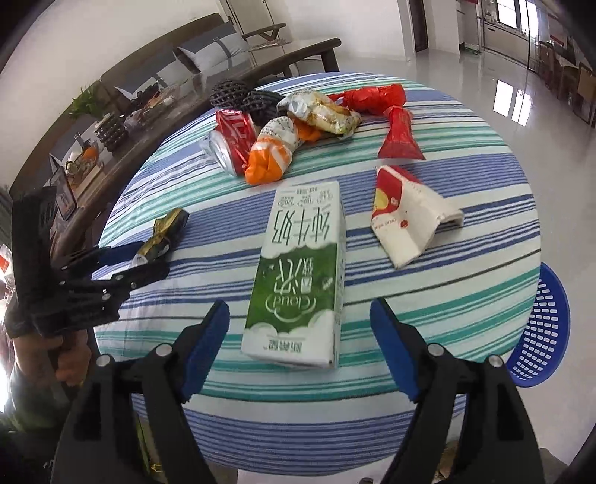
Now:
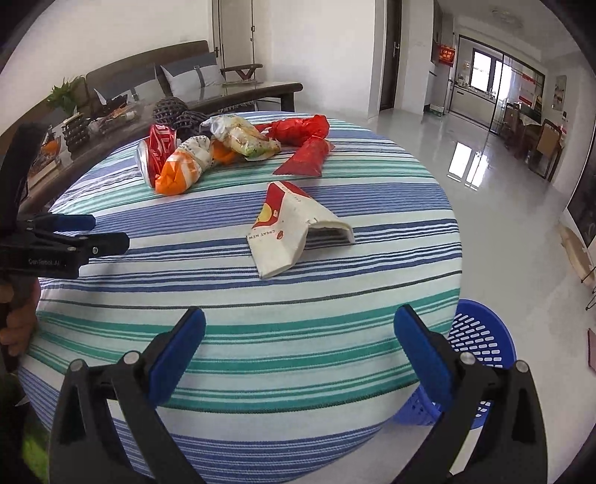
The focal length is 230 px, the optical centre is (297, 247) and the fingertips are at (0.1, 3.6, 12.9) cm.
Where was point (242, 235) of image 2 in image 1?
[364, 224]
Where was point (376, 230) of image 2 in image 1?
[476, 210]
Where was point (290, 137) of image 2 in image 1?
[368, 107]
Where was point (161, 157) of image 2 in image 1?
[239, 143]
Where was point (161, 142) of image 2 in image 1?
[234, 128]
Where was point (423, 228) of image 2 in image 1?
[511, 206]
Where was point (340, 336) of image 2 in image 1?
[465, 315]
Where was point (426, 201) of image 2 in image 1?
[508, 175]
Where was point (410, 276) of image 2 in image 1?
[507, 256]
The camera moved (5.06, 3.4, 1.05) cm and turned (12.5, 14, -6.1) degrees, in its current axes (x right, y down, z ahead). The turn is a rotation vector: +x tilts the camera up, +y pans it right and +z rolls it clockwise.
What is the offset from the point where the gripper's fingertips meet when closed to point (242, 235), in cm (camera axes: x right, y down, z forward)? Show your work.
Match in image 1: (364, 224)
Lens distortion: small
Without the rotation = (364, 224) rotated by (-12.5, -14, 6.1) degrees = (305, 279)
Disparity in x = 305 - 242 = 63 px
Pixels from centre = 305 - 297 = 8 px
Depth = (focal length * move right - pixels from centre * move ahead) / disparity = (230 * 5.06 - 8 * 1.05) / 63 = (1163.8 - 8.4) / 63 = 1155.4 / 63 = 18.3 cm
Right of the camera = (x - centre x) * depth / focal length = (242 - 297) * 18.3 / 230 = -4.4 cm
Down from the camera = (y - centre y) * depth / focal length = (235 - 247) * 18.3 / 230 = -1.0 cm
From the fingertips = (right, down, depth) - fingertips = (-4.4, -1.0, 18.3) - (0.1, 3.6, 12.9) = (-4.5, -4.6, 5.4) cm
Would closing now pinch that exact spot? no
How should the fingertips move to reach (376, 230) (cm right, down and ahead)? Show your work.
Match in image 1: (476, 210)
Lens distortion: too large to triangulate
Depth by eye ≈ 17.8 cm
Right of the camera ≈ 6.4 cm
Down from the camera ≈ -1.4 cm
From the fingertips = (right, down, depth) - fingertips = (6.4, -1.4, 17.8) - (0.1, 3.6, 12.9) = (6.3, -5.0, 4.9) cm
Would closing now pinch that exact spot? no
